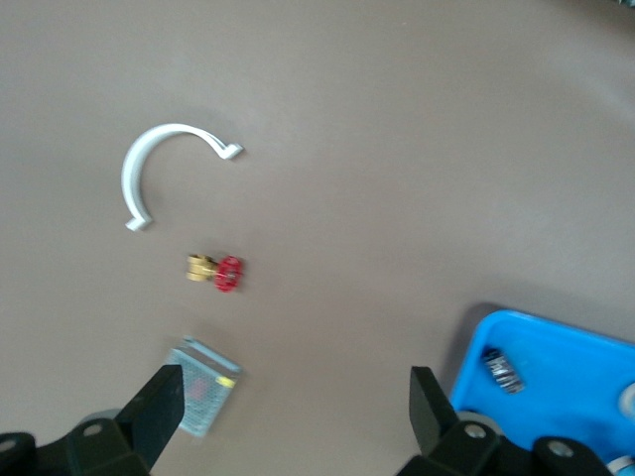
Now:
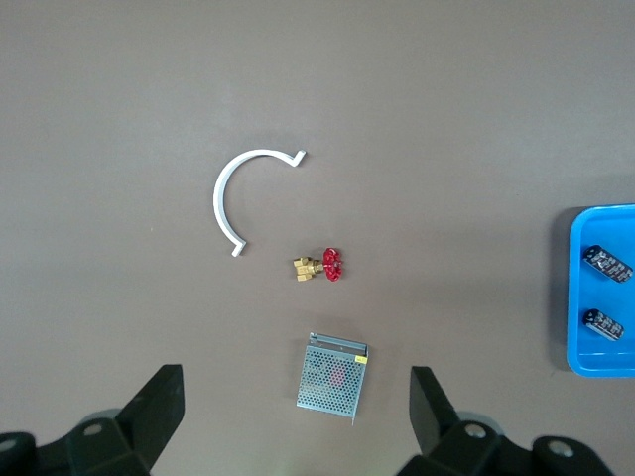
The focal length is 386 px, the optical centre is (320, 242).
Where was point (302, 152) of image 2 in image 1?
[236, 146]
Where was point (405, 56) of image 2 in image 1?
[378, 86]
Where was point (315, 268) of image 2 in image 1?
[210, 271]
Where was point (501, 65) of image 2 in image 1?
[470, 134]
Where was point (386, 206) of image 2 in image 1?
[306, 234]
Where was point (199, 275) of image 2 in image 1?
[90, 235]
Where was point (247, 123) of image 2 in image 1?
[191, 94]
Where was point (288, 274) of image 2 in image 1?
[181, 267]
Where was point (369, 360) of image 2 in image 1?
[238, 384]
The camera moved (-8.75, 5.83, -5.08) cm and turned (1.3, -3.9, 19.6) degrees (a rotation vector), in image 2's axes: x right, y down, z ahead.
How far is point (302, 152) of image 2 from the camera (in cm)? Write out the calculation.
Match in image 1: (236, 146)
Lens distortion: small
With the camera's turn undone = (236, 146) rotated by (-1.3, 3.9, -19.6) degrees = (238, 185)
Parallax in x = 238 - 302 = -64 px
Pixels from centre = 238 - 320 = -82 px
Depth = (focal length * move right - pixels from centre * move ahead) / parallax = (386 * (-8.75) - (-82) * (-5.08)) / (-64) = (-3377.5 - 416.56) / (-64) = -3794.06 / (-64) = 59.3 cm
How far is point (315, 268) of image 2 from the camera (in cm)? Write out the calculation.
Match in image 1: (210, 271)
Lens distortion: small
With the camera's turn undone = (210, 271) rotated by (-1.3, 3.9, -19.6) degrees = (254, 310)
Parallax in x = 254 - 315 = -61 px
Pixels from centre = 254 - 320 = -66 px
Depth = (focal length * move right - pixels from centre * move ahead) / parallax = (386 * (-8.75) - (-66) * (-5.08)) / (-61) = (-3377.5 - 335.28) / (-61) = -3712.78 / (-61) = 60.9 cm
